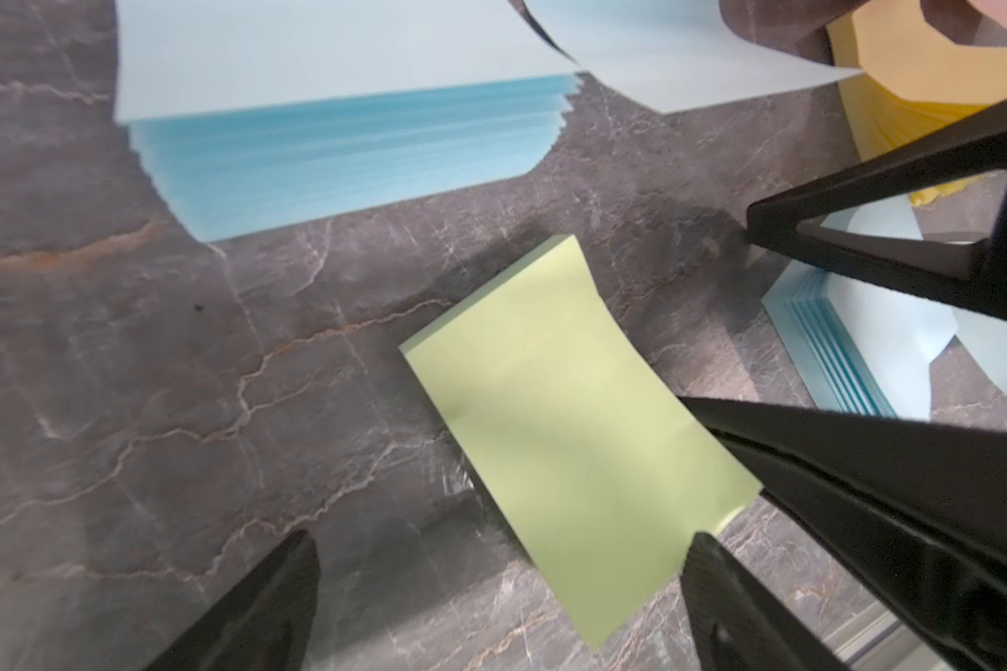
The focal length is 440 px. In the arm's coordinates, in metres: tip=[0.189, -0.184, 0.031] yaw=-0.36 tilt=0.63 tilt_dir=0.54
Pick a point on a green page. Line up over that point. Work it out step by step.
Green page: at (604, 471)
Spot straight below the gripper: (459, 513)
Offset right in the picture ~ 0.026 m
Offset up in the picture ~ 0.015 m
Picture right, in the arm's axes = (cos(yaw), sin(yaw)) = (cos(-0.36), sin(-0.36)) = (0.936, -0.352)
Picture up, in the arm's axes = (-sin(yaw), cos(yaw)) = (0.352, 0.936)
Move = offset right * picture right + offset up * picture up = 0.026 * (0.936, -0.352) + 0.015 * (0.352, 0.936) = (0.030, 0.005) m
Goal = tip + move = (0.189, -0.184) + (0.030, 0.005) = (0.219, -0.179) m
Length of the move = sqrt(0.030**2 + 0.005**2) = 0.030 m
Lined up already (within 0.02 m)? 0.030 >= 0.02, so no
